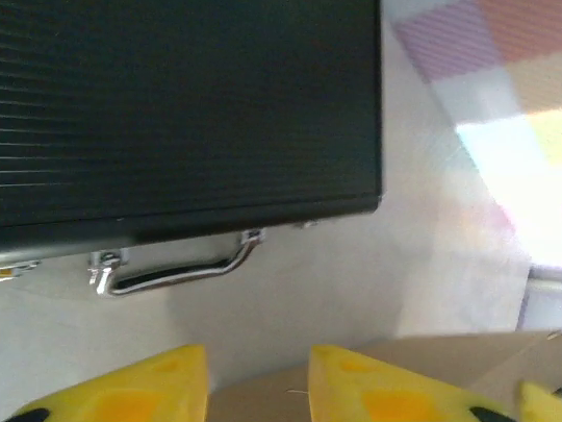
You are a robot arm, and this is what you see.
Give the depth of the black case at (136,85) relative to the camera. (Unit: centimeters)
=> Estimated at 17.3 centimeters.
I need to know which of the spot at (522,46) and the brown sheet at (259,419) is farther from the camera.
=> The spot at (522,46) is deeper.
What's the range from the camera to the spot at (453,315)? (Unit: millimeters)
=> It's roughly 544 millimeters from the lens.
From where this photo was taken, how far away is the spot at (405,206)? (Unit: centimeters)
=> Looks like 45.2 centimeters.
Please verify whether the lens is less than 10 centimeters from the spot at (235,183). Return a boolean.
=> false
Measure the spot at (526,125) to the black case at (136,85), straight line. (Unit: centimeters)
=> Around 46.2 centimeters, point to point.
